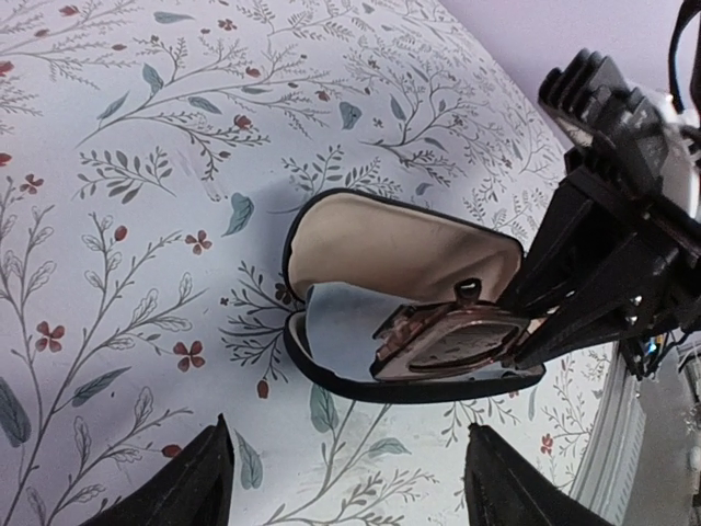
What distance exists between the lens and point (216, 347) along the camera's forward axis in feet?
0.507

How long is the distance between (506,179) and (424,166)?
12.8cm

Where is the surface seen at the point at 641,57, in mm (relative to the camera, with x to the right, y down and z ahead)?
(476, -324, 413)

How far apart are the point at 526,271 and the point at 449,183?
15.2cm

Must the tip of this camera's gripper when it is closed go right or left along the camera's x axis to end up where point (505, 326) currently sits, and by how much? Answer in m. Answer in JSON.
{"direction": "right", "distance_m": 0.061}

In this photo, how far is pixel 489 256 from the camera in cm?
20.6

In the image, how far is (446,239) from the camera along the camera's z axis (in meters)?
0.195

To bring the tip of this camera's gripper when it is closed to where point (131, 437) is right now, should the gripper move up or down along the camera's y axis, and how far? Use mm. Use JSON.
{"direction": "down", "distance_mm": 20}

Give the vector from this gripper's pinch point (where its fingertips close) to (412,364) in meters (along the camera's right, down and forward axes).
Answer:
(0.023, -0.014, 0.033)

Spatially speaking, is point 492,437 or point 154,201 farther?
point 154,201

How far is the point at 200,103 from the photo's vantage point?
0.666ft

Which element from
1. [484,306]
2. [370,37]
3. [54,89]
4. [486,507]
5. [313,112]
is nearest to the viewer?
[486,507]

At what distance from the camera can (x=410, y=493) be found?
169mm

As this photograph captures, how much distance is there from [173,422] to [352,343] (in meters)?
0.084

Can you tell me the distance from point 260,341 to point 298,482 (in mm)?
68

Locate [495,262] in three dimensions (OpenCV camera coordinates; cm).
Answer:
(8.7, 0.3, 20.8)

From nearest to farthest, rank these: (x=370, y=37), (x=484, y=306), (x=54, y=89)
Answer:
(x=484, y=306)
(x=54, y=89)
(x=370, y=37)

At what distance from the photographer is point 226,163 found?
0.196 m

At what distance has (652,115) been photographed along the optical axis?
0.082m

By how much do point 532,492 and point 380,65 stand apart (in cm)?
35.9

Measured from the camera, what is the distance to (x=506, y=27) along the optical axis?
543 mm

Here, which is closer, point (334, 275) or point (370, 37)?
point (334, 275)

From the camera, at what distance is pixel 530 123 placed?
1.624 ft

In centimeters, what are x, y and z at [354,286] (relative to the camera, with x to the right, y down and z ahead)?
(0.3, 1.4, 18.1)

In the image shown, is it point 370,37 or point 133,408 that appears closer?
point 133,408

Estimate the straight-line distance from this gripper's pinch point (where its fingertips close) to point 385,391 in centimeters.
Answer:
4.8

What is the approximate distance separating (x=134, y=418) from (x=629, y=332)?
230 mm
